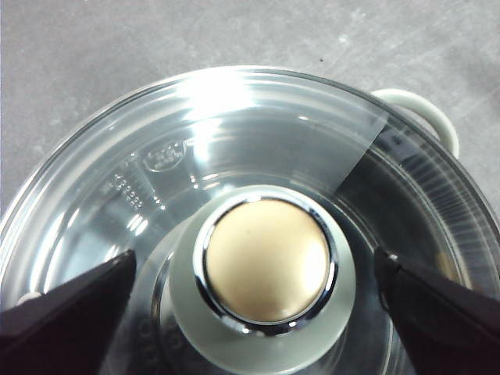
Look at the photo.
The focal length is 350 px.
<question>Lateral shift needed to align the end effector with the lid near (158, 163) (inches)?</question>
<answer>2.2 in to the left</answer>
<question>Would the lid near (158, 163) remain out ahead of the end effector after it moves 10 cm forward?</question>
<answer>no</answer>
